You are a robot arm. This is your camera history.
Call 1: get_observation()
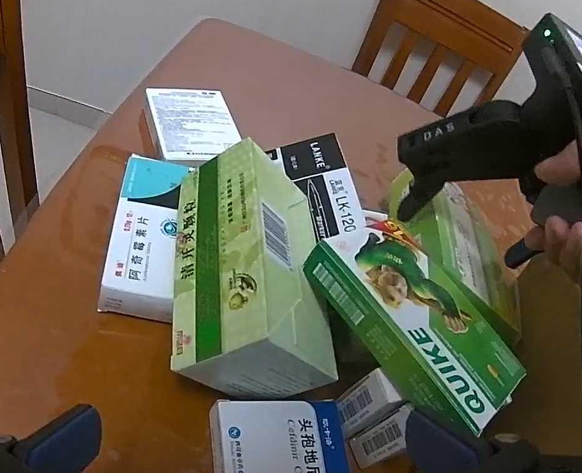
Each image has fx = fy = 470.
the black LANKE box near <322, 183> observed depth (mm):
345
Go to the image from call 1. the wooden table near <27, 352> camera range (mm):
223
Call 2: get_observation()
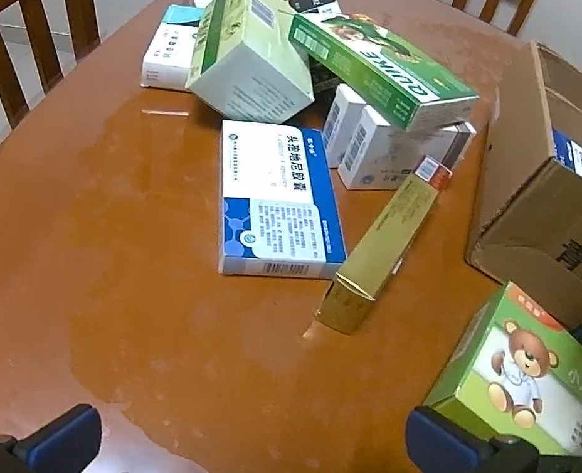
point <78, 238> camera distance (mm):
259
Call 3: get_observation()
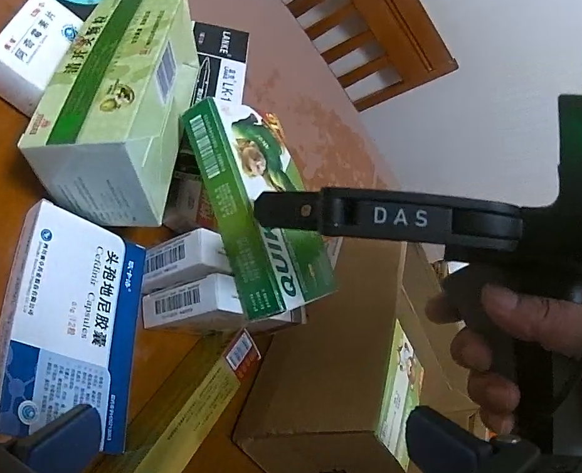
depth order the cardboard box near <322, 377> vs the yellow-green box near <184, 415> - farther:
cardboard box
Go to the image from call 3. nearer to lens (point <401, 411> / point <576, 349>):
point <576, 349>
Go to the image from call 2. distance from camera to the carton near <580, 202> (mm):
246
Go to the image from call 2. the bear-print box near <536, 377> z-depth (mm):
205
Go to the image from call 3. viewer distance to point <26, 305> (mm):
190
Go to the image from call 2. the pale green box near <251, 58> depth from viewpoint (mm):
288
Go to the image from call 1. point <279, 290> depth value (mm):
222
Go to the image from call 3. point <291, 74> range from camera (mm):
558
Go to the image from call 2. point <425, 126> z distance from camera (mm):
291
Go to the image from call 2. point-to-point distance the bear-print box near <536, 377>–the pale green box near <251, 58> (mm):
250
